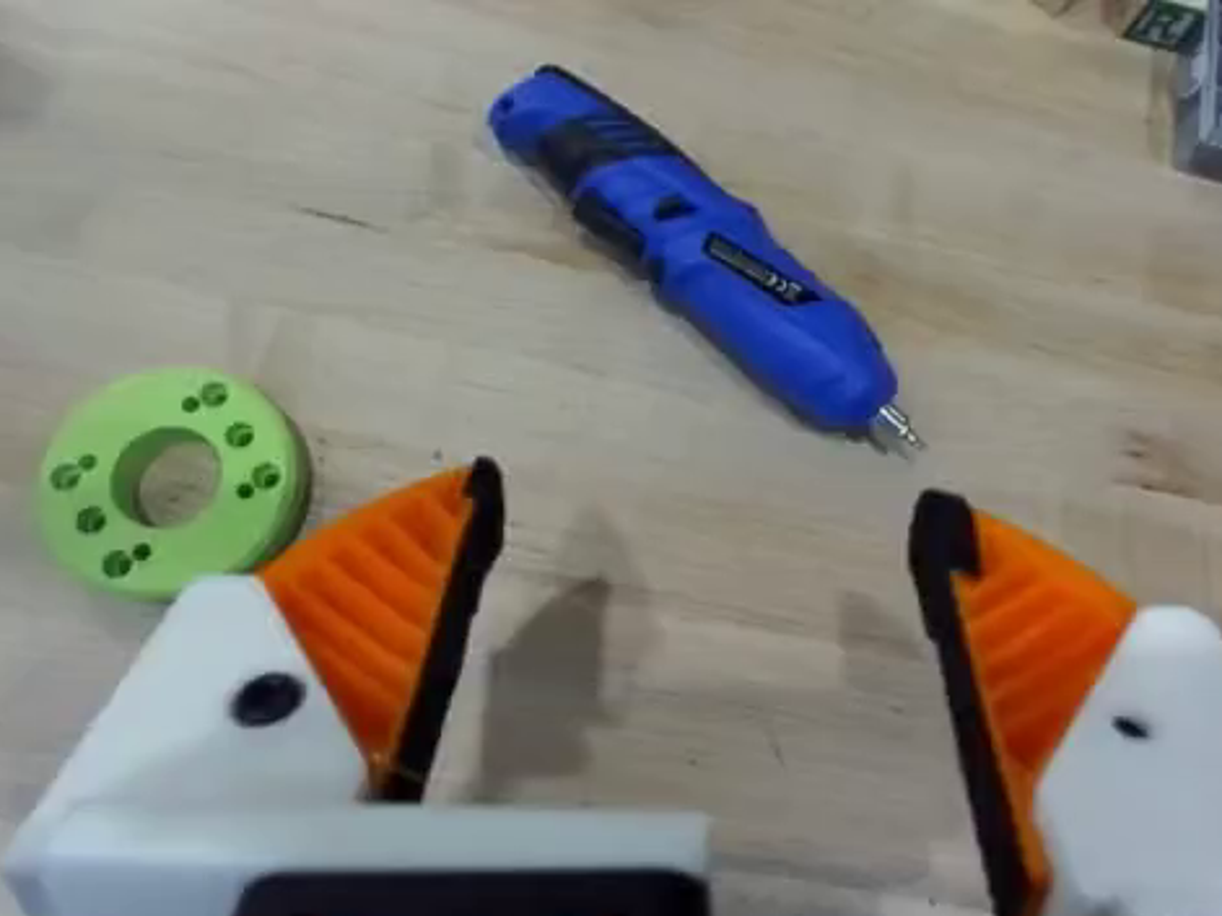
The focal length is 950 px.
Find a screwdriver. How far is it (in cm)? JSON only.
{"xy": [694, 247], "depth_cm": 37.4}
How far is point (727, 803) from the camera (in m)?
0.356
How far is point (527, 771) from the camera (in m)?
0.350
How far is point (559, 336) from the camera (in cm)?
39.9
